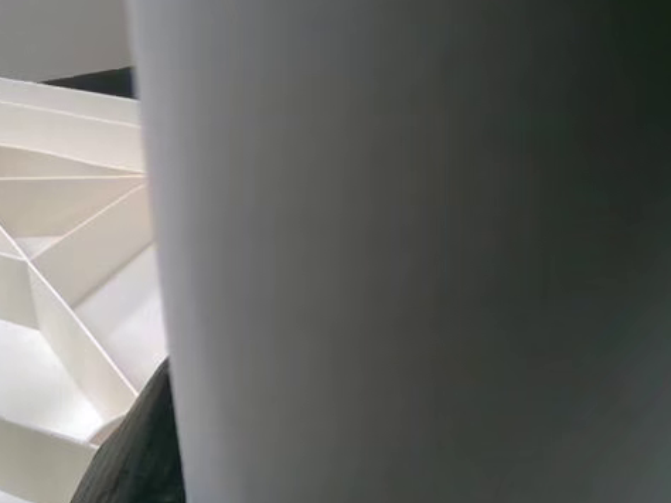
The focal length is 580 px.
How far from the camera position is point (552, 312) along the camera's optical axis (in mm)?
58

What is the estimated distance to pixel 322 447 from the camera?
0.065 m

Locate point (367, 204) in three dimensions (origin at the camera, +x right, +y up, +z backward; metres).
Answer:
(0.003, 0.004, -0.056)

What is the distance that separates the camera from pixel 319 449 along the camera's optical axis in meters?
0.065

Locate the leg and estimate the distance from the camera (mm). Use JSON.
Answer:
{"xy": [442, 275], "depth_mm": 57}

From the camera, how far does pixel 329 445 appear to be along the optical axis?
6.4 cm

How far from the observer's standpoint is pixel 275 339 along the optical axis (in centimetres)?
6.3

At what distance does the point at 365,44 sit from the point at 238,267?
2.6 centimetres

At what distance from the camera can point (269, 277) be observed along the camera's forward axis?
6.1cm

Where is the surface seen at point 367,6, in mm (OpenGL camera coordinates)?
(3, 21, -51)

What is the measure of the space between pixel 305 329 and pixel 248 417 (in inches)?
0.55

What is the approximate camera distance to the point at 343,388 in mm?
62

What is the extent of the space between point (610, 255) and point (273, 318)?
0.034 m

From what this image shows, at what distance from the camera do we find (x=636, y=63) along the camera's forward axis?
51mm

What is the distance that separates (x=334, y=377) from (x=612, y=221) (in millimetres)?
31
